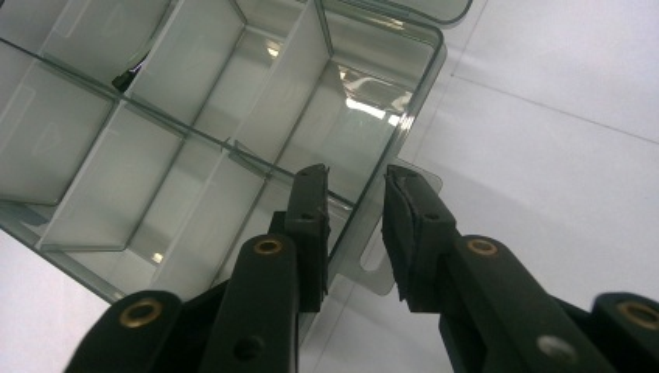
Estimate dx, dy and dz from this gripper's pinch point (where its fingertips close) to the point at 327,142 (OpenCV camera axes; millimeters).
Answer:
(-10, -26, 39)

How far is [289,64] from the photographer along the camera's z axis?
12.5 centimetres

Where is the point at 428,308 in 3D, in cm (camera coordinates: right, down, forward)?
(2.3, 2.9, 8.0)

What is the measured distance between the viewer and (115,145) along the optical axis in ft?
0.425

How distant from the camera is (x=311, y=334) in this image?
0.452 ft

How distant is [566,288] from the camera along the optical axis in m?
0.126

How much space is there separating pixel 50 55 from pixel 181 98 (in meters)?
0.053

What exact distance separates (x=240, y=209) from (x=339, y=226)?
0.138ft

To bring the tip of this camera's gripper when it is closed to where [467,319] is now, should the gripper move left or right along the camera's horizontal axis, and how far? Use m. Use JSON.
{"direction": "right", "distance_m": 0.016}

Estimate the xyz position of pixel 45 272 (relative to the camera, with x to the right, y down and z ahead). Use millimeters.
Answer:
(-139, 42, 164)

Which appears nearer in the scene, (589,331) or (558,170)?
(589,331)

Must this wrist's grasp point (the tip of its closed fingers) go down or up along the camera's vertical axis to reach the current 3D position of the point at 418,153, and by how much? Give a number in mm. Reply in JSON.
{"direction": "up", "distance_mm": 21}

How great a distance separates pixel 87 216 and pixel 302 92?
99 millimetres

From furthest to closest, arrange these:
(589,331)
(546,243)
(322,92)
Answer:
(322,92) → (546,243) → (589,331)

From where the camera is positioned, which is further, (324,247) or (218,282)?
(218,282)

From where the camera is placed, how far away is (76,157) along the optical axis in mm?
170

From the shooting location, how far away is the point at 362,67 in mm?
155

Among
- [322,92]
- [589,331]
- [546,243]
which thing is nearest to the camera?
[589,331]

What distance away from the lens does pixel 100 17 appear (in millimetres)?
149

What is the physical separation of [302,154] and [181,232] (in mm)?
63

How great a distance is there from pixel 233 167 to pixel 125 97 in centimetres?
4.9

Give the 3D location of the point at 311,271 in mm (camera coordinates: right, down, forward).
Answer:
(-4, 19, 76)

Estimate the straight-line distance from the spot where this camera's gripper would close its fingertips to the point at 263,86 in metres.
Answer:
0.051

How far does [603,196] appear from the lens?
130 mm

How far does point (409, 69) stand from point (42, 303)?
0.673 feet

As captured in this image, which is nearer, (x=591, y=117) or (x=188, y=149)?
(x=591, y=117)

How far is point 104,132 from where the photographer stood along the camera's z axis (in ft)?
0.406
